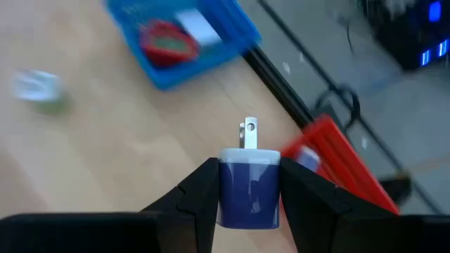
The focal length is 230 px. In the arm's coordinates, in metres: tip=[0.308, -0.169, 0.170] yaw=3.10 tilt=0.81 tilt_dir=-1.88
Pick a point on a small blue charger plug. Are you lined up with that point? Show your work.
Small blue charger plug: at (249, 184)
Spot straight below the gripper: (247, 166)
Offset right in the picture ≈ -0.005 m
Offset up in the picture ≈ -0.010 m
Picture right, in the arm's axes = (cos(yaw), sin(yaw)) = (cos(3.10), sin(3.10)) = (-0.999, 0.042)
Picture up, in the arm's axes = (-sin(yaw), cos(yaw)) = (-0.042, -0.999)
Move = offset right · picture right + offset up · picture up = -0.005 · (-0.999, 0.042) + (-0.010) · (-0.042, -0.999) = (0.005, 0.010) m
New position = tip + move = (0.308, -0.169) + (0.005, 0.010) = (0.313, -0.159) m
Length of the move = √(0.005² + 0.010²) = 0.011 m
Lined up (within 0.02 m)? 0.011 < 0.02, so yes
